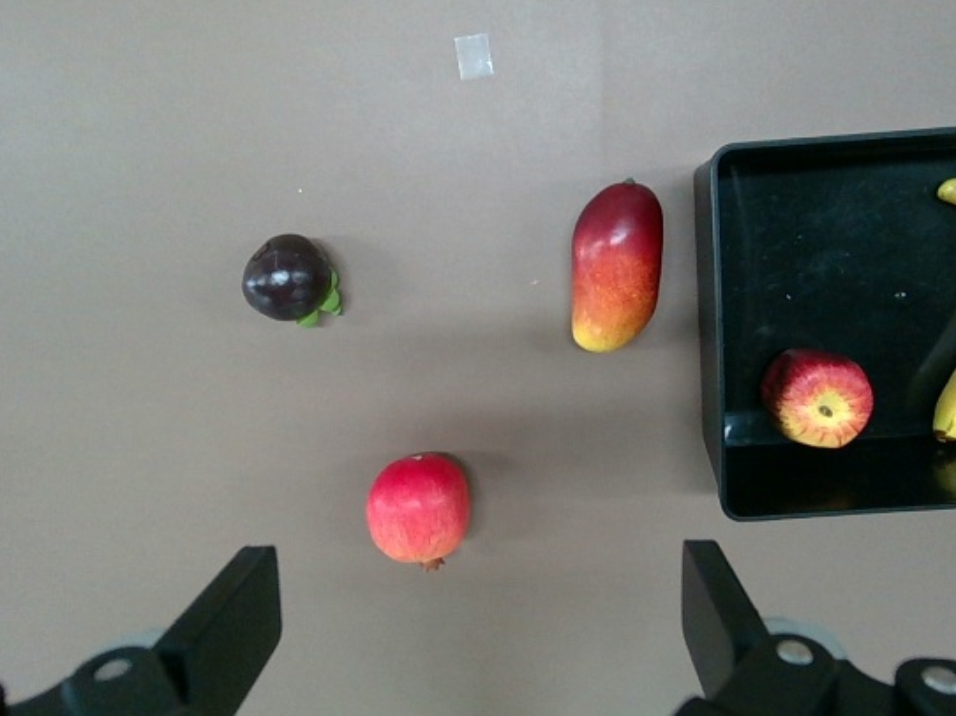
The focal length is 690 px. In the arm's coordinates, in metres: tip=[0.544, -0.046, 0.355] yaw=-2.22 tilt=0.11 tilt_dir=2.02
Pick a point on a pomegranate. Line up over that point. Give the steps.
Pomegranate: at (418, 508)
Spot straight below the gripper: (537, 296)
Gap right in the image ≈ -0.084 m
Gap up in the image ≈ -0.141 m
Image right, in the arm's axes = (cos(yaw), sin(yaw)) = (cos(-2.22), sin(-2.22)) = (-0.605, -0.797)
Image up, in the arm's axes = (-sin(yaw), cos(yaw)) = (0.797, -0.605)
Move = gap right × image right + gap up × image up = -0.084 × (-0.605, -0.797) + (-0.141) × (0.797, -0.605) = (-0.062, 0.152) m
Goal = tip + move = (0.544, -0.046) + (-0.062, 0.152) = (0.482, 0.106) m
Length of the move = √((-0.062)² + 0.152²) = 0.164 m
Lined up already (within 0.02 m)? 0.164 ≥ 0.02, so no
